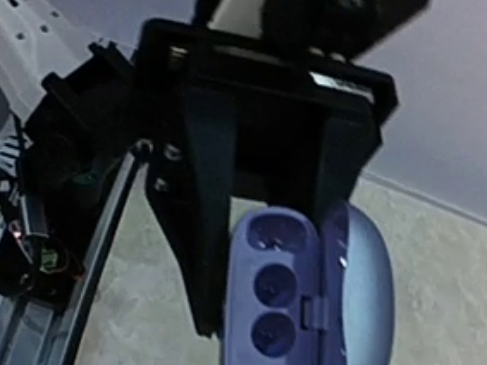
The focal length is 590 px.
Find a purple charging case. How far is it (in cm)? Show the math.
Position in the image: (308, 334)
Endpoints: (226, 312), (394, 312)
Size in pixels = 394 - 226 = 168 px
True size ≈ 4.7 cm
Distance from the camera = focal length * true size / size in pixels = 590 * 4.7 / 168 = 16.5 cm
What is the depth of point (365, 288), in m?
0.158
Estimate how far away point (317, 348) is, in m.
0.167
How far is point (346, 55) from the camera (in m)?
0.177
